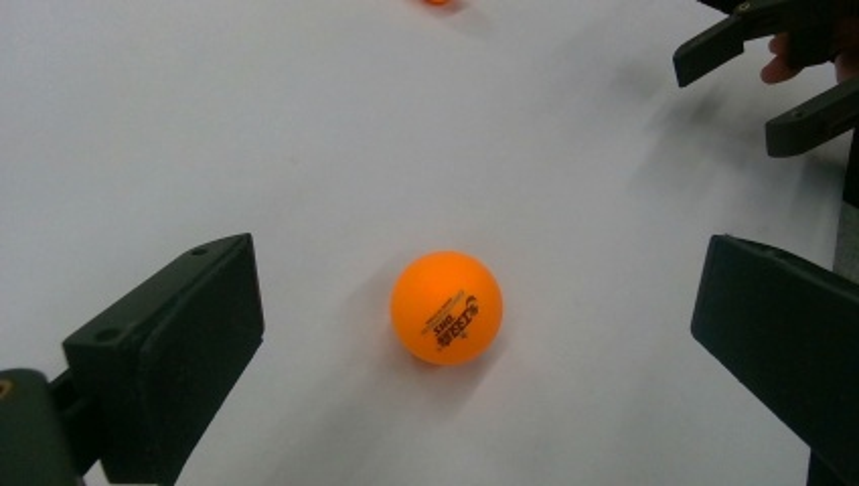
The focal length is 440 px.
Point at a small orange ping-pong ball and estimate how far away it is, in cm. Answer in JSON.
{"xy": [446, 296], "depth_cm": 14.1}
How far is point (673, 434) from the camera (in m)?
0.17
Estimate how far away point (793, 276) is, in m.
0.07
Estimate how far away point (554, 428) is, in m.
0.16
